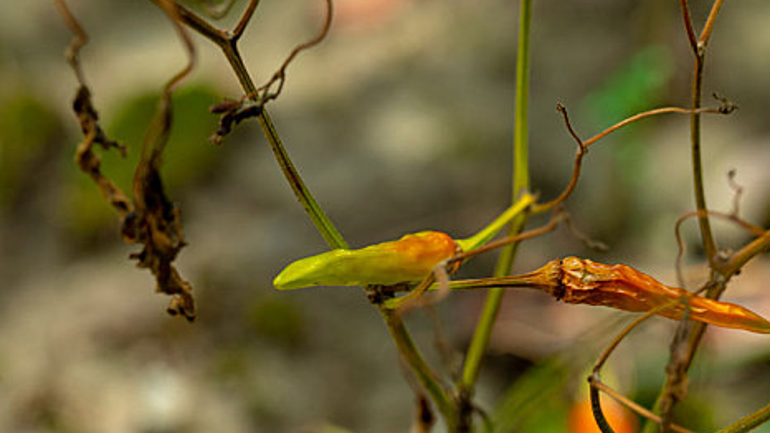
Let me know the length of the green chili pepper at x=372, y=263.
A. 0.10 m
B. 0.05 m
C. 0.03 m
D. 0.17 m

C. 0.03 m

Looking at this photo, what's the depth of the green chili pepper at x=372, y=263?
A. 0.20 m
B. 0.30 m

A. 0.20 m

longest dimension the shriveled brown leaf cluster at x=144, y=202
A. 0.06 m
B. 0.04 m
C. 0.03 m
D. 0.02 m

B. 0.04 m

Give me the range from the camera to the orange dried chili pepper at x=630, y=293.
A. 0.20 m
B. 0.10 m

A. 0.20 m

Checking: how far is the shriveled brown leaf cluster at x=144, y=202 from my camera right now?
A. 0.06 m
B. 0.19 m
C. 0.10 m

B. 0.19 m

